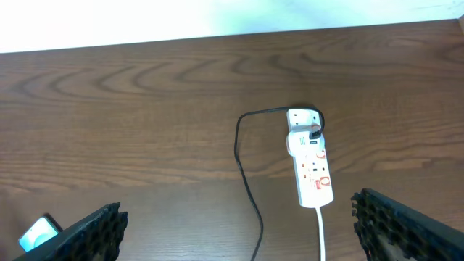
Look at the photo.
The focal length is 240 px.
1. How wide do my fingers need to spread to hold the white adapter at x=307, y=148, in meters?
0.068 m
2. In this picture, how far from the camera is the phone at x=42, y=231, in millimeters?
482 mm
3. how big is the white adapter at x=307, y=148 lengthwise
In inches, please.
8.0 in
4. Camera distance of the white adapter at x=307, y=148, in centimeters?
45.4 cm
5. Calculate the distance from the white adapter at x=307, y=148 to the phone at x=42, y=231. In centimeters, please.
56.5 cm
